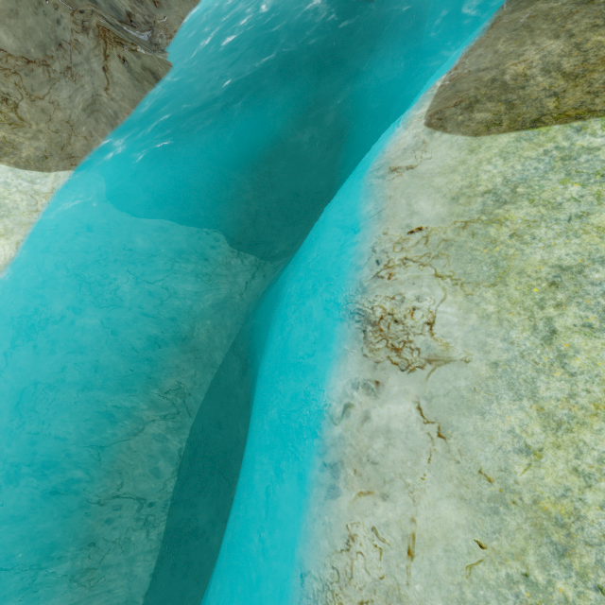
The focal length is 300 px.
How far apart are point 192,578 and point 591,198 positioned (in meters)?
14.3

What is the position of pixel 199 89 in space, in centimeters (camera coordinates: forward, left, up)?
(1338, 454, 943)

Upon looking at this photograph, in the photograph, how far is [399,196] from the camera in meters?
5.88

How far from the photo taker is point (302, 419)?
5.32 metres

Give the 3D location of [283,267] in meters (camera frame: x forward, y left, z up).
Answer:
(11.49, 0.74, 1.31)

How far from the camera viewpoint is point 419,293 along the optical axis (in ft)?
16.0

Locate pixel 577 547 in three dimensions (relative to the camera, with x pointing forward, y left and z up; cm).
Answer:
(311, -282, -252)

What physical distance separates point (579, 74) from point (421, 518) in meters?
7.63

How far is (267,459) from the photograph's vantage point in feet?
18.4

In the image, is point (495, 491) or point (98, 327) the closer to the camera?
point (495, 491)

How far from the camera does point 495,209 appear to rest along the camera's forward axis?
16.0ft

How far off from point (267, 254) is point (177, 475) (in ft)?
32.0

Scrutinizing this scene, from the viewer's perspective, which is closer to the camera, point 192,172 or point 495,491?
point 495,491

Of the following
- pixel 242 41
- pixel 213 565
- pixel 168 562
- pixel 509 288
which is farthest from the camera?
pixel 242 41

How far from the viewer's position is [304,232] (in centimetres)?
1307

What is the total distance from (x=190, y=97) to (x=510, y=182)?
13.6m

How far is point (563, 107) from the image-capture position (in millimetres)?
5148

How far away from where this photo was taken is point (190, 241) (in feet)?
42.4

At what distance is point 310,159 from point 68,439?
49.7 feet

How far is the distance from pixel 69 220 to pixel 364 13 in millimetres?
16393

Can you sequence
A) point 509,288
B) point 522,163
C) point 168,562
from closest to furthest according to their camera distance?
point 509,288 < point 522,163 < point 168,562

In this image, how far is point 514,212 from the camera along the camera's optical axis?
187 inches

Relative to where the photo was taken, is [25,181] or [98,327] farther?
[25,181]
